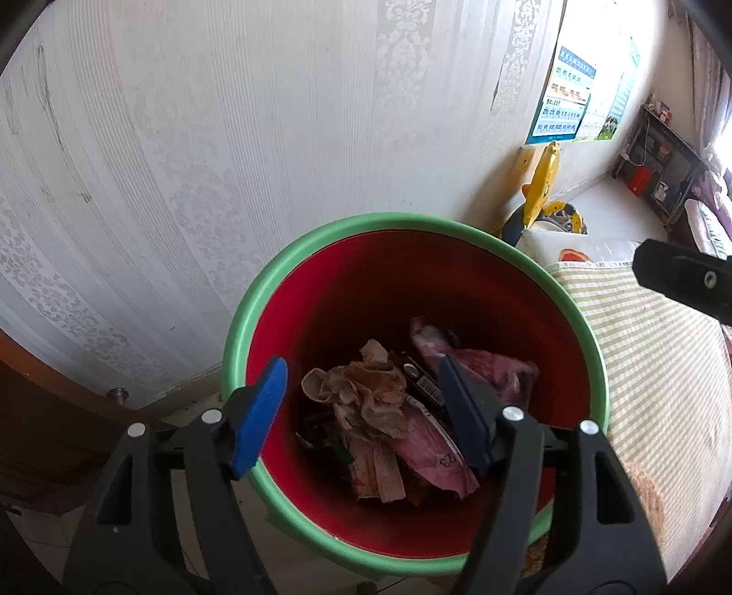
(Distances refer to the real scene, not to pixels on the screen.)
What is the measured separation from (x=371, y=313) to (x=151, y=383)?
19.25 inches

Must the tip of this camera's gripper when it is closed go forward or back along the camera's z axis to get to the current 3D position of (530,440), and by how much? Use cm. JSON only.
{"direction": "back", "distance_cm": 7.3}

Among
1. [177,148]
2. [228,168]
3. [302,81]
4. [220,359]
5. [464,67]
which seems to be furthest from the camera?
[220,359]

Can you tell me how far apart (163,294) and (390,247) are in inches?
12.35

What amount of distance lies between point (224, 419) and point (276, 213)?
1.025 ft

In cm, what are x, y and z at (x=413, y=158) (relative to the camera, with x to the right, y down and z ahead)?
(7.7, -19.9, 40.0)

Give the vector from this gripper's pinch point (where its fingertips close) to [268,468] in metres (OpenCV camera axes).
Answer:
(-0.049, 0.060, -0.012)

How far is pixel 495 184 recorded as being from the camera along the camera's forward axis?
1.974 ft

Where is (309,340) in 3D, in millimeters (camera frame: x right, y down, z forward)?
(-49, 47, 245)

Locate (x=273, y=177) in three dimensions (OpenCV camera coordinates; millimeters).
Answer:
(-106, -128, 300)

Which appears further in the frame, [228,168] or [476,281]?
[228,168]

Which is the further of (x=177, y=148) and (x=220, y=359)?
(x=220, y=359)

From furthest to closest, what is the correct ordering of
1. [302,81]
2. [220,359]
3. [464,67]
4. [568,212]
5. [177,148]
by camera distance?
[568,212] > [220,359] > [464,67] > [302,81] > [177,148]

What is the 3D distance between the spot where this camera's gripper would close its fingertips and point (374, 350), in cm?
12.2

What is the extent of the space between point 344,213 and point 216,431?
0.380 metres

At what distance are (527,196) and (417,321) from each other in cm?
53.7

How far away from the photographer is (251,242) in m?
0.352

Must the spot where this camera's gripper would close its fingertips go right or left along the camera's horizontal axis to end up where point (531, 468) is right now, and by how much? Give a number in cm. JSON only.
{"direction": "right", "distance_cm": 4.0}

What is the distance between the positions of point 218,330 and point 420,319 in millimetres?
355

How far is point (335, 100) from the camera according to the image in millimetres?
263

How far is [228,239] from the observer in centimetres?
32.7

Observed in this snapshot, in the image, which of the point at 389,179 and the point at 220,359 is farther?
the point at 220,359

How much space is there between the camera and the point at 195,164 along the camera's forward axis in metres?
0.230

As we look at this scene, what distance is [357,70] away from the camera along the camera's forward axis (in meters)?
0.243

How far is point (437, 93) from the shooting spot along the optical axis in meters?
0.320

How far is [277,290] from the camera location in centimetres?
17.2

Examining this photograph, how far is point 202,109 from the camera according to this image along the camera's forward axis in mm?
192
